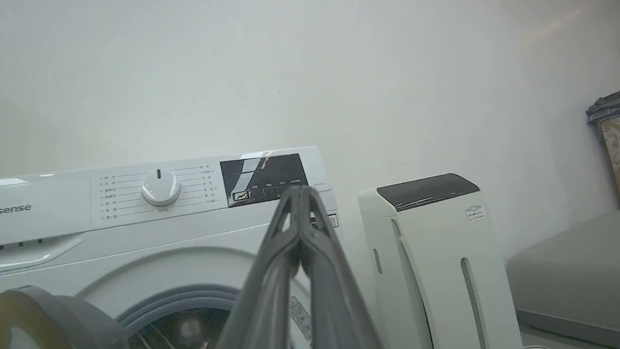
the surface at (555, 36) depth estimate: 169.1 centimeters
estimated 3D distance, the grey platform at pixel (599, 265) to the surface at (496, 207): 44.6 centimeters
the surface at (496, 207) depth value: 132.0 centimeters
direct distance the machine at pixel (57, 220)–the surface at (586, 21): 291.4 centimeters
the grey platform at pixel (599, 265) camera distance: 91.6 centimeters
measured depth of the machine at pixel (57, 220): 36.5 centimeters
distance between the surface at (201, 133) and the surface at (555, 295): 147.5 centimeters
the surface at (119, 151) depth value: 88.6 centimeters
